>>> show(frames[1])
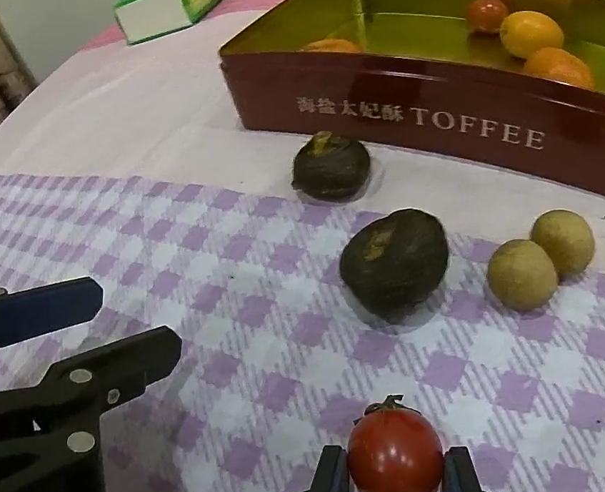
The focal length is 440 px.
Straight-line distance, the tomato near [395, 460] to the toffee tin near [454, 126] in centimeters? around 14.5 centimetres
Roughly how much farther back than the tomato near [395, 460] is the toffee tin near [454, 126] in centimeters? around 8.6 centimetres
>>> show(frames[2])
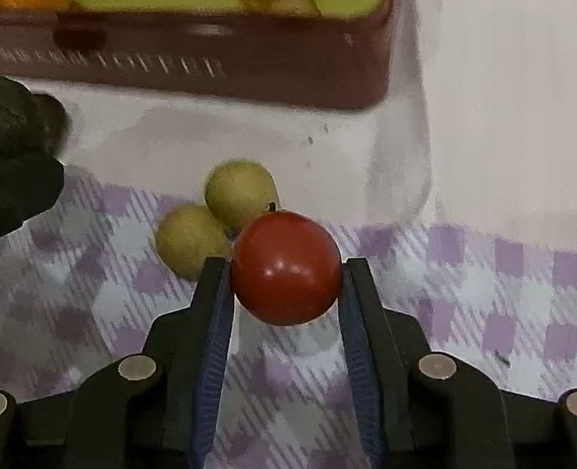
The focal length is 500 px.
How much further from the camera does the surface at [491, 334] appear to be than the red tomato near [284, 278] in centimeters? around 3.6 centimetres
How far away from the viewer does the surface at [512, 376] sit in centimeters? around 14.6 centimetres
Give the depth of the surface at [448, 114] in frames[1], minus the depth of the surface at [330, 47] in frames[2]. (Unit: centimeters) 2.6 centimetres
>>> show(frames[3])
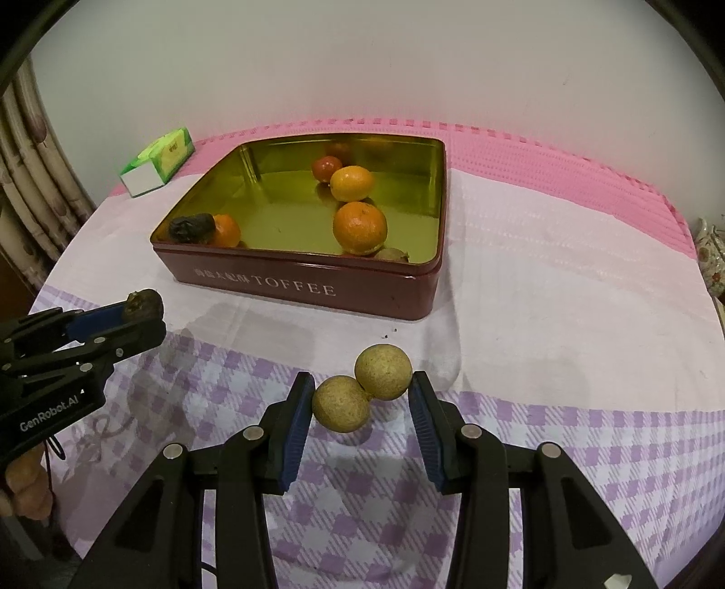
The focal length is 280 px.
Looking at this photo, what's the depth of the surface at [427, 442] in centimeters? around 8.3 centimetres
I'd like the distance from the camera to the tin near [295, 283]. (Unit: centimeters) around 17.4 centimetres
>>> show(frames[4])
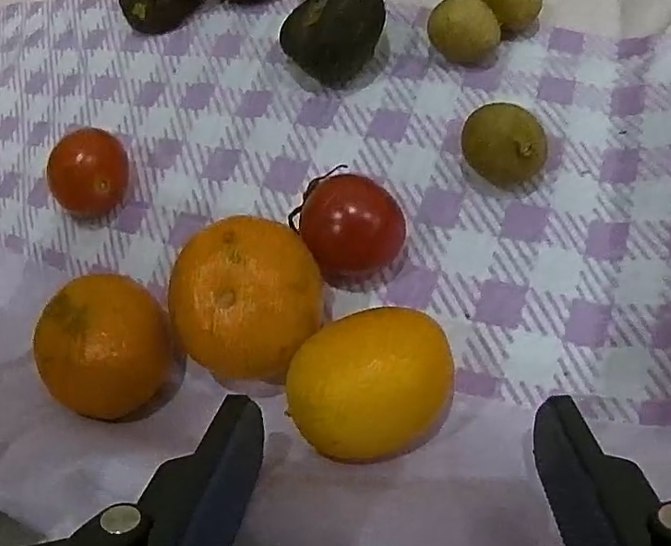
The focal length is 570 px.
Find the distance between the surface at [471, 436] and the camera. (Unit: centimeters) around 14.0 centimetres
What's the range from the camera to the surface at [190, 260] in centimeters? around 13.9 centimetres
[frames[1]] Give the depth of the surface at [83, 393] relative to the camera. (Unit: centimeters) around 10.2 centimetres
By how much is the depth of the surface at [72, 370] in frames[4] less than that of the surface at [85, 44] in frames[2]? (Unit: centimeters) 4.2 centimetres
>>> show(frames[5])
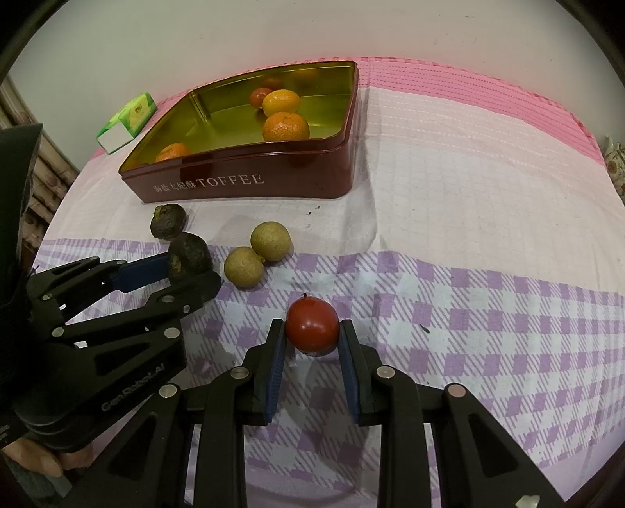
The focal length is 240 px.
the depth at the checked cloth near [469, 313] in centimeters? around 11.6 centimetres
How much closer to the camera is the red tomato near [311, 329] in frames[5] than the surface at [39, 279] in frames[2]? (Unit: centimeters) 7.2 centimetres
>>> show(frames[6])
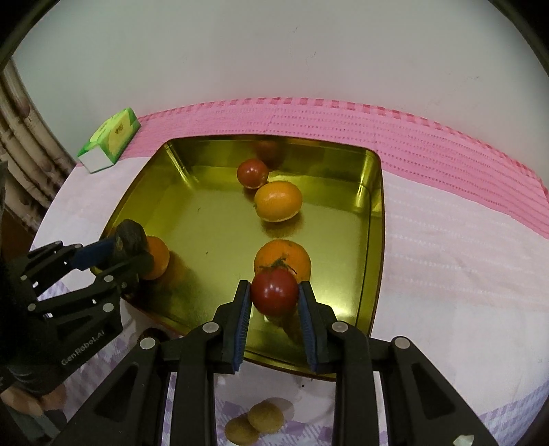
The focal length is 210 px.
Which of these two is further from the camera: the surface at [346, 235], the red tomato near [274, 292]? the surface at [346, 235]
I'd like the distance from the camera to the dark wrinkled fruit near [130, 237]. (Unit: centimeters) around 13.7 centimetres
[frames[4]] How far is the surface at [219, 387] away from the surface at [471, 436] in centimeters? around 7.2 centimetres
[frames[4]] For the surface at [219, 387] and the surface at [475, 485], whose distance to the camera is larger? the surface at [219, 387]
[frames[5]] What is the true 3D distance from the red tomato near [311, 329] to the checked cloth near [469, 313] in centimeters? around 9.2 centimetres
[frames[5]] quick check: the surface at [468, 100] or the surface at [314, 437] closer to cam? the surface at [314, 437]
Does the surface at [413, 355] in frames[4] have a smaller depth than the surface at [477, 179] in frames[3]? yes
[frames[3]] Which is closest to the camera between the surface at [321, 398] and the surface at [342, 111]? the surface at [321, 398]
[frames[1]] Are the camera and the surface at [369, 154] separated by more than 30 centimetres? no
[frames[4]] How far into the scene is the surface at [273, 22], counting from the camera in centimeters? around 21.3 centimetres
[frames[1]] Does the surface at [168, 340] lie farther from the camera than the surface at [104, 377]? yes
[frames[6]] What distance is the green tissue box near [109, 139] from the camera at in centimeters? around 28.5 centimetres
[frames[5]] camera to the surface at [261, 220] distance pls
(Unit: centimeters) around 17.1 centimetres
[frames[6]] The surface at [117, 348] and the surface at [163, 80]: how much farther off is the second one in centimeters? around 16.2 centimetres
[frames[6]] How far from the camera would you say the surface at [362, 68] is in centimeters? around 22.1 centimetres
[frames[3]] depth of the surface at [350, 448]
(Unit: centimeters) around 13.8 centimetres
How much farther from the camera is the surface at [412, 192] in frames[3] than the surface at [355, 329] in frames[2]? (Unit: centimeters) 15.4 centimetres
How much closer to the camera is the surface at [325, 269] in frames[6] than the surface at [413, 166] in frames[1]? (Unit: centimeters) 3.6 centimetres
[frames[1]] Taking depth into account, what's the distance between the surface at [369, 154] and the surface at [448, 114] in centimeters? around 4.0 centimetres
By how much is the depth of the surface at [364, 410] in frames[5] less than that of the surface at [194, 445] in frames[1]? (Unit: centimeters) 7.8 centimetres
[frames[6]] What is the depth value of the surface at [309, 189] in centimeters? around 20.3 centimetres
